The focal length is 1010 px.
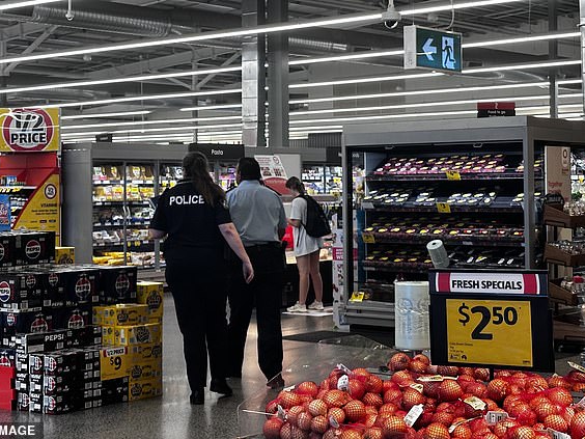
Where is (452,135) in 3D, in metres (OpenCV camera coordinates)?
(1.26, -0.66, 8.01)

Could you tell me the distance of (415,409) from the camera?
3.36 m

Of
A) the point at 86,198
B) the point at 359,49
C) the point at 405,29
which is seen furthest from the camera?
the point at 359,49

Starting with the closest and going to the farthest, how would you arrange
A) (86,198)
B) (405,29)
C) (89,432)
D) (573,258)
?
(89,432) < (573,258) < (405,29) < (86,198)

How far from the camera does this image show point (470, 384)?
3.70 m

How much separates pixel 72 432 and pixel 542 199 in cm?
420

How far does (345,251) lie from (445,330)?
4751mm

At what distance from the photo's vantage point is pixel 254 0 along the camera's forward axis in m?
15.6

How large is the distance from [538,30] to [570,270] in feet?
49.2

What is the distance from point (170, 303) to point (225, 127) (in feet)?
69.1

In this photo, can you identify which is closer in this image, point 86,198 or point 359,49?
point 86,198

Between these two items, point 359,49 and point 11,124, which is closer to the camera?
point 11,124

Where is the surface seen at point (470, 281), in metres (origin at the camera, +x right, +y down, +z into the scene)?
(0.68, 0.24, 3.87)

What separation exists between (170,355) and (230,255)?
1.97 meters

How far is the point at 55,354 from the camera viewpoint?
254 inches

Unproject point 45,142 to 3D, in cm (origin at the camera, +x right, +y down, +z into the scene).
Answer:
(-313, -97, 1279)

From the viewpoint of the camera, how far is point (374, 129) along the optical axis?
8.44m

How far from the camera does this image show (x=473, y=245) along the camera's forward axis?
8521 millimetres

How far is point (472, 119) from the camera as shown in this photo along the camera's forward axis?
7.91 m

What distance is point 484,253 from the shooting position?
27.5 feet

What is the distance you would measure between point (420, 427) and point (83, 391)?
3659mm

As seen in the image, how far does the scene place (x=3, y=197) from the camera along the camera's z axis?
290 inches

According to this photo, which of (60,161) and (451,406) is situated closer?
(451,406)
